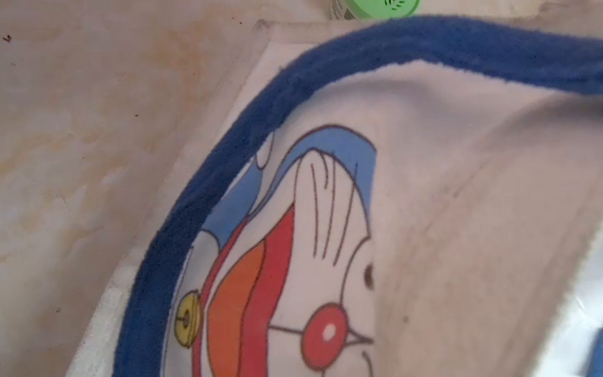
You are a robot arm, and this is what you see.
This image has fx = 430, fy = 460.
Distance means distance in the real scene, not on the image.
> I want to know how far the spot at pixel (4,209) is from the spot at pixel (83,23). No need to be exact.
About 13 centimetres.
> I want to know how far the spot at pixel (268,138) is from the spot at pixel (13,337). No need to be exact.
About 22 centimetres.
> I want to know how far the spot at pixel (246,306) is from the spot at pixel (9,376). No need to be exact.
About 21 centimetres.
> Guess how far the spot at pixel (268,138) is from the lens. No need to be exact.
About 19 centimetres.
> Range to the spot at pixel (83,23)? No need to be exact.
About 35 centimetres.
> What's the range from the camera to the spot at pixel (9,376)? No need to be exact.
About 30 centimetres.
